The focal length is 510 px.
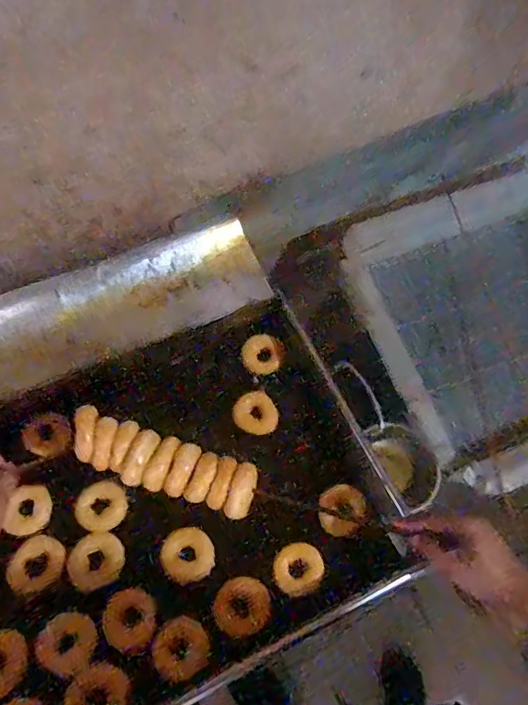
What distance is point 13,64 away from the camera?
0.728 metres

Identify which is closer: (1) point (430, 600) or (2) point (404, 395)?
(1) point (430, 600)

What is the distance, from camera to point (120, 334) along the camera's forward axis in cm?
81.9

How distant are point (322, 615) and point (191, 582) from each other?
190 millimetres

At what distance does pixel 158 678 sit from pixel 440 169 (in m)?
0.897

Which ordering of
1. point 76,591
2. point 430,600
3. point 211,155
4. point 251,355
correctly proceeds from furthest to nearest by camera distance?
point 251,355 > point 211,155 > point 76,591 > point 430,600

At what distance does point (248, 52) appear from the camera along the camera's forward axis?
0.743 m

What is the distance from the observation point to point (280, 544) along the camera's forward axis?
75.6 cm

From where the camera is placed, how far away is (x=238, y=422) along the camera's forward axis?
857 mm

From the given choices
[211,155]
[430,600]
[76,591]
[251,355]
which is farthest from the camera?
[251,355]

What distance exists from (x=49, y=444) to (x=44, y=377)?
0.103 meters

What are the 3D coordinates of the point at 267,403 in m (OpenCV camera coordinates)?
(0.007, 0.088, 0.865)

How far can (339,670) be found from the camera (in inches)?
25.84

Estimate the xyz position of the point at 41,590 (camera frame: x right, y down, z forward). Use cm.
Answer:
(-31.2, 33.5, 71.2)

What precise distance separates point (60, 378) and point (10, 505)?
199 mm

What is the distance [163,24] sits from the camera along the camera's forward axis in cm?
71.7

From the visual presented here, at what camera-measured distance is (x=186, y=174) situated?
2.627ft

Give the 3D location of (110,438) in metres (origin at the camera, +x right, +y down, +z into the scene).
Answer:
(-0.202, 0.112, 0.663)

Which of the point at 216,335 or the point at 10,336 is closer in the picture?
the point at 10,336

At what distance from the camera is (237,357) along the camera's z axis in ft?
2.876

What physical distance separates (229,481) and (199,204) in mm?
447

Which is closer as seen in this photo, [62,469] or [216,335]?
[62,469]

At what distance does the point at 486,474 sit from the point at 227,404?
0.416 m
